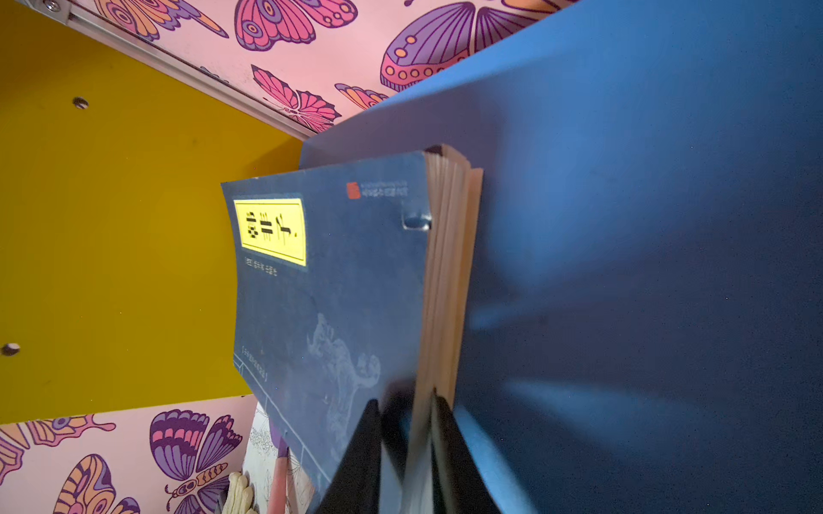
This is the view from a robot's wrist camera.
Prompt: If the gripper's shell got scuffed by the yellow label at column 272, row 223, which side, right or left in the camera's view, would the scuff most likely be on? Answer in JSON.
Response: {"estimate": "left"}

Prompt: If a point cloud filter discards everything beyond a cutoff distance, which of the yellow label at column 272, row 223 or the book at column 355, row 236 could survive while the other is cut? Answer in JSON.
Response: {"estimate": "the book"}

